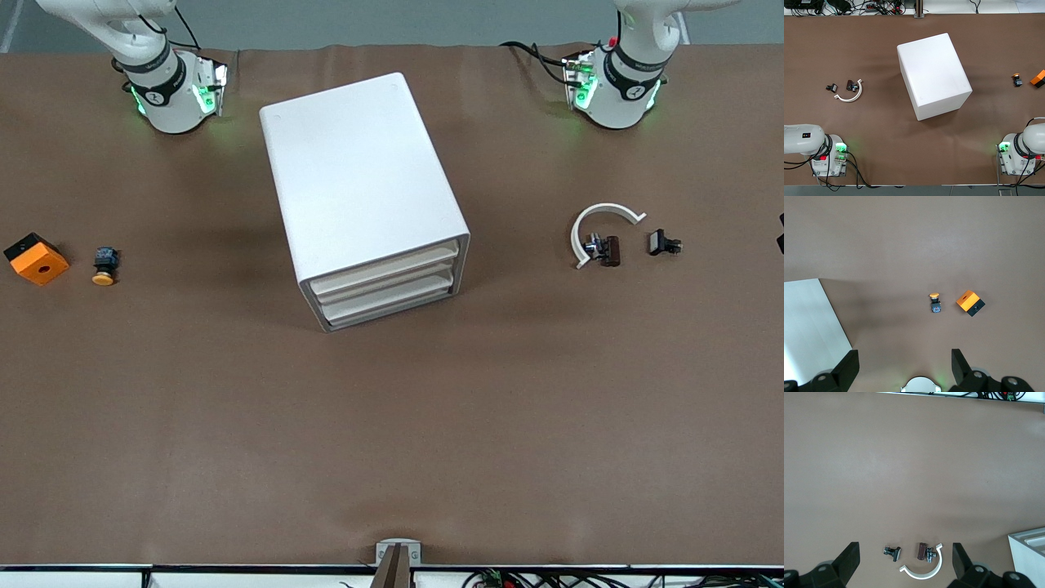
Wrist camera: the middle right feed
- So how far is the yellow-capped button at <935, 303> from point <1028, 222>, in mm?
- 470 mm
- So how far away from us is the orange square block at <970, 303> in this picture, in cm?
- 58.8 cm
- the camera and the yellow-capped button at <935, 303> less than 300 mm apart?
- No
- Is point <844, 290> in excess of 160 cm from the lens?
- No
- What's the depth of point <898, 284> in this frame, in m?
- 0.661 m
